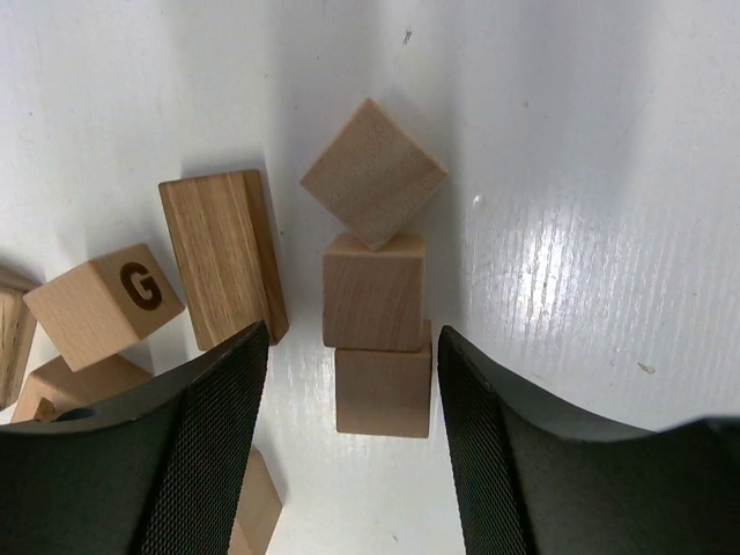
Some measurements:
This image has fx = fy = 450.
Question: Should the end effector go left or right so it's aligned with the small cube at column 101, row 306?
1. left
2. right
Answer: 1.

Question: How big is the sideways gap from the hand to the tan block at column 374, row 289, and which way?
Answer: Right 0.8 cm

